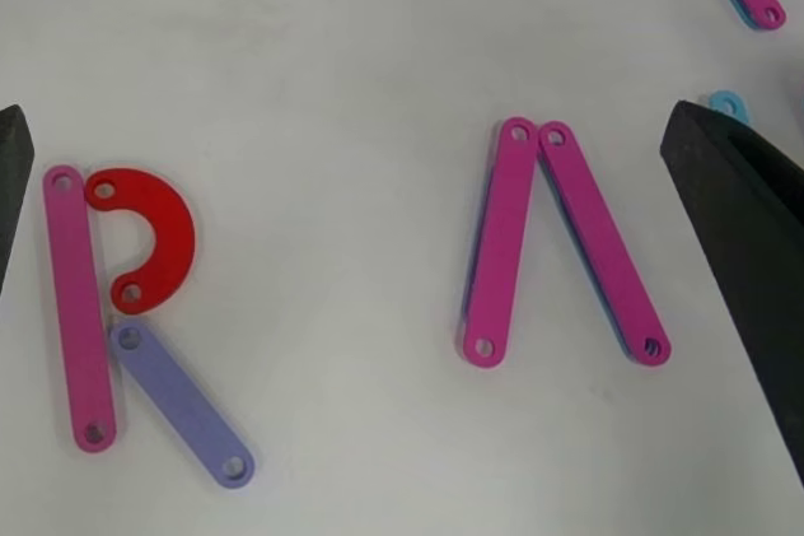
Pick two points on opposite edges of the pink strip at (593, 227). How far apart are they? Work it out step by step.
True size ≈ 13.2 cm
Edges: (546, 124), (657, 364)
Size in the image = √((657 − 546)² + (364 − 124)²) = 264 px
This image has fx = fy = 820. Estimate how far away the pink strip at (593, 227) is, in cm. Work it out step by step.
Depth = focal length × true size ÷ size in the image = 820 × 13.2 ÷ 264 = 41.0 cm
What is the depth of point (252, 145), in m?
0.414
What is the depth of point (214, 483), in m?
0.350
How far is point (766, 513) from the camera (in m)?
0.380
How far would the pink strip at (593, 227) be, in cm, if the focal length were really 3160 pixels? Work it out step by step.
Depth = focal length × true size ÷ size in the image = 3160 × 13.2 ÷ 264 = 158.0 cm
